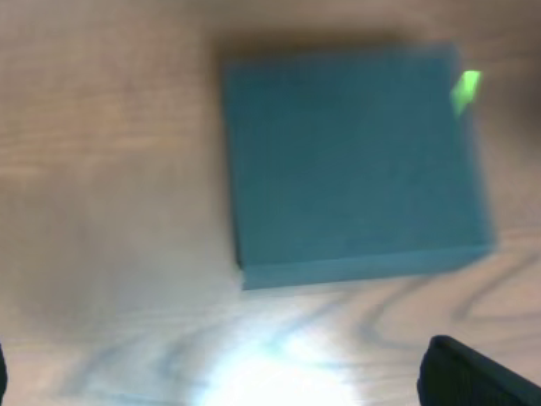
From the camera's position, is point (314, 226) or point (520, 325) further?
point (520, 325)

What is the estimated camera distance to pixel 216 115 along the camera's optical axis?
1.549 feet

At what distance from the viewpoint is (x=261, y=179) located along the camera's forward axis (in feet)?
1.269

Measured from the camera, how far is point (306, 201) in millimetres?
391

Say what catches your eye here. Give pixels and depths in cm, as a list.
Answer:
- container [352,163]: 39.8 cm

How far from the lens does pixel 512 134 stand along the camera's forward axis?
504 mm

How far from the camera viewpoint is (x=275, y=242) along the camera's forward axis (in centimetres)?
38.4

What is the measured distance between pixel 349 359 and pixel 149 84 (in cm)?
34.8

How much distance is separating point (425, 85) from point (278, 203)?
0.163 metres

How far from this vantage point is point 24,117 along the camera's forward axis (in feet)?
1.474

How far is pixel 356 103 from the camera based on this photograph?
40.2 centimetres

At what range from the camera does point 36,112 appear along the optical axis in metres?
0.451

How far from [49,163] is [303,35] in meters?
0.301

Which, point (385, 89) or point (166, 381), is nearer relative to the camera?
point (385, 89)

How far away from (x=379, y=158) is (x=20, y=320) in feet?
1.258

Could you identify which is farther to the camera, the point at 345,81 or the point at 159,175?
the point at 159,175

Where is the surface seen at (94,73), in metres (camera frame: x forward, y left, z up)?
(0.461, 0.188, 0.139)

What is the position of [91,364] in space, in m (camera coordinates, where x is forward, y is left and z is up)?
(0.439, 0.181, -0.164)
